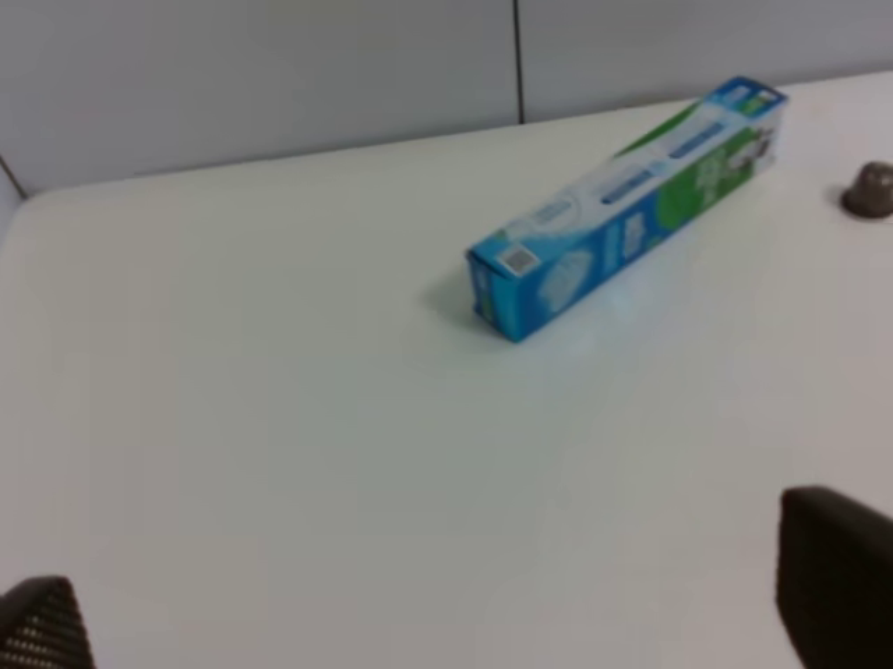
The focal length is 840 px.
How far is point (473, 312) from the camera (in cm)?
54.0
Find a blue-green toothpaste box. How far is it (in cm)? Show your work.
Position in the image: (628, 202)
Edges: (473, 308), (784, 106)
Apparent size = √((784 − 473)² + (308 − 106)²) = 371 px
Physical size ≈ 24.7 cm
Depth = focal length × physical size ÷ apparent size = 840 × 24.7 ÷ 371 = 55.9 cm
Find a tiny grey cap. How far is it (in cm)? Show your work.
Position in the image: (872, 190)
Edges: (866, 165), (866, 218)
Apparent size = 218 − 165 = 53 px
Physical size ≈ 3.4 cm
Depth = focal length × physical size ÷ apparent size = 840 × 3.4 ÷ 53 = 53.9 cm
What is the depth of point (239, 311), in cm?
56.1
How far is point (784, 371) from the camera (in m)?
0.48
